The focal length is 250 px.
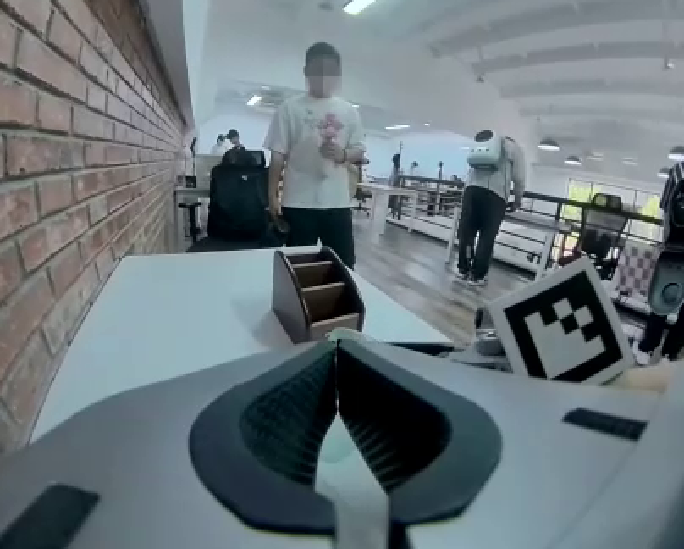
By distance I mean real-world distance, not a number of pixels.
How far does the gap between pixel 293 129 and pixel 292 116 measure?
0.069m

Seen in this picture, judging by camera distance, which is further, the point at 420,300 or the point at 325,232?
the point at 420,300

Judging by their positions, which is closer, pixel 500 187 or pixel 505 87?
pixel 500 187

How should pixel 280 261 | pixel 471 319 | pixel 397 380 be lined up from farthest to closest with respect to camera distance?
pixel 471 319 > pixel 280 261 > pixel 397 380

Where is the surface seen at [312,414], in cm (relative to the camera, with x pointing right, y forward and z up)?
(-1.1, 9.9, -5.6)

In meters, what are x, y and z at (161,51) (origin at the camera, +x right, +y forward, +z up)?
(-0.661, 0.570, 0.767)

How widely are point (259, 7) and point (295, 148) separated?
2643mm

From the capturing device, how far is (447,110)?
360.9cm

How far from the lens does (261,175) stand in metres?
1.731

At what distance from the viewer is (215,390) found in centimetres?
7.1

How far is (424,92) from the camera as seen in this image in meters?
3.331

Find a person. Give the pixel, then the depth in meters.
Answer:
[319, 161], 1.119 meters

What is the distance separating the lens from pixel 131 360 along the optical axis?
0.298 metres

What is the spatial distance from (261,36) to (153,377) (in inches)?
138.33

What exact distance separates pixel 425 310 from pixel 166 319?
1881 mm

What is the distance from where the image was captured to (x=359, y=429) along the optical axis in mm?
102

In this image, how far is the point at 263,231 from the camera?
5.740ft

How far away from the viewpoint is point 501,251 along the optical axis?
3.071m
